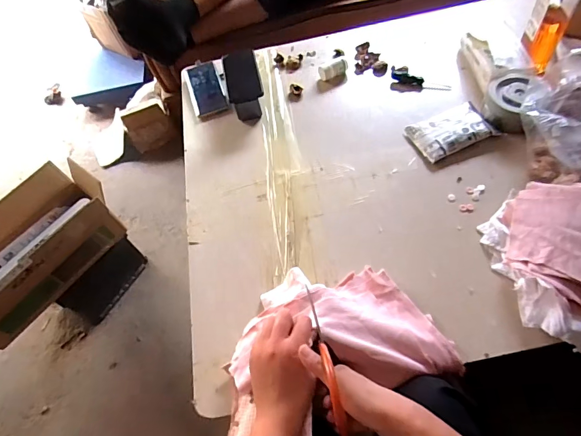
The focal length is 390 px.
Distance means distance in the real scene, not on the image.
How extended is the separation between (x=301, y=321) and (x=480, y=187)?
1.298 ft

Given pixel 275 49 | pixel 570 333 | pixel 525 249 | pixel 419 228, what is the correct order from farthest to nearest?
pixel 275 49 → pixel 419 228 → pixel 525 249 → pixel 570 333

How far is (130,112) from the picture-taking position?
1.341m

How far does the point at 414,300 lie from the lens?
59.1 cm

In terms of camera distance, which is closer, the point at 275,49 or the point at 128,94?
the point at 275,49

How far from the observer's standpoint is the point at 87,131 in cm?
149.1

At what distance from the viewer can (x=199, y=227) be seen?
699 mm

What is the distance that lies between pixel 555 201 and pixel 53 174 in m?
1.054

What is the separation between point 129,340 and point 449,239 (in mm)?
878

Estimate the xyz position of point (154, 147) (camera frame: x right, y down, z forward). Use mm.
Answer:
(-487, -254, 1409)

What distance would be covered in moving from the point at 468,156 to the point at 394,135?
13.8cm

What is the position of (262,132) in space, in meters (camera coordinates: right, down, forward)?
(-0.056, -0.172, 0.794)

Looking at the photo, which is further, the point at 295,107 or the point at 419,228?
the point at 295,107

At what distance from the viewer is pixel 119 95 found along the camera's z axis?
4.792 feet

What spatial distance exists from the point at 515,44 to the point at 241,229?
2.137 feet

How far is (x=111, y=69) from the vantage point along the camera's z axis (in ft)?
4.874

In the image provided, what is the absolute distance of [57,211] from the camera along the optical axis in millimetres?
989

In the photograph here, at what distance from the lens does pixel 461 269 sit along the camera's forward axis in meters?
0.602

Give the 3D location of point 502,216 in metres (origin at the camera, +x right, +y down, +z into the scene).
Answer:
(0.329, -0.002, 0.611)

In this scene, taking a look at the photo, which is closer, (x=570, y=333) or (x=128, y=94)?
(x=570, y=333)

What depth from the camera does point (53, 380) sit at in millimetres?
1054

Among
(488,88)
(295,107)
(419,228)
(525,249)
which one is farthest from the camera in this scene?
(295,107)

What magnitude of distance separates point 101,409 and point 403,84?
105.6 centimetres
